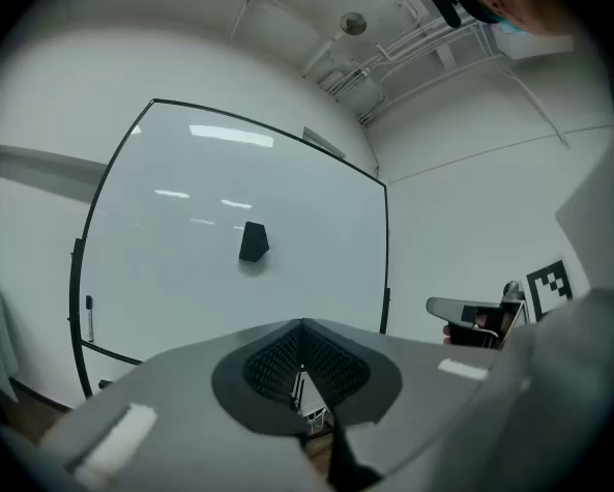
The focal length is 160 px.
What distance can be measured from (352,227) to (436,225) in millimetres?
1004

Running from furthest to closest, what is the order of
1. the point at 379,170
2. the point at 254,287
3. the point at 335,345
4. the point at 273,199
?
the point at 379,170, the point at 273,199, the point at 254,287, the point at 335,345

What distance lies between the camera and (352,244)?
2.082 ft

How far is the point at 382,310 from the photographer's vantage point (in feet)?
2.266

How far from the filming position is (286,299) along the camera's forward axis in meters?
0.477

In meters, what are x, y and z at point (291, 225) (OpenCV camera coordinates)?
(-0.052, -0.069, 0.514)

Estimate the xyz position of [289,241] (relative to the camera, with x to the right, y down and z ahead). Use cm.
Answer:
(-5.7, -1.3, 50.4)

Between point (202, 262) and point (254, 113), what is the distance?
977 mm

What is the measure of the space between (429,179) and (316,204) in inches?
52.30

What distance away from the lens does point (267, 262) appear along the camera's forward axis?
464 millimetres

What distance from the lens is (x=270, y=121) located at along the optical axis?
2.790ft

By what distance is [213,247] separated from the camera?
0.395 metres

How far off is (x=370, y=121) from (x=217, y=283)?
7.968ft

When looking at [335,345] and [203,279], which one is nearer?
[335,345]

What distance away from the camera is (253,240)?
1.341 ft

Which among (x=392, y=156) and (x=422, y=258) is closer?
(x=422, y=258)

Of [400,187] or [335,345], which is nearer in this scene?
[335,345]

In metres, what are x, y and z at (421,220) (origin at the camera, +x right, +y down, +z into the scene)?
(1.012, -0.226, 1.193)

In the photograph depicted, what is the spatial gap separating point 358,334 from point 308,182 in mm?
566

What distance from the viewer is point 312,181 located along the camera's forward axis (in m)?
0.576

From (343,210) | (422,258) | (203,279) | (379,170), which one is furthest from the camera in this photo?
(379,170)

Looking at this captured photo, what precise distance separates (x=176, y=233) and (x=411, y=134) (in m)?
2.129

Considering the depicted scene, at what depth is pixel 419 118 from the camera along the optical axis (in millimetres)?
1212
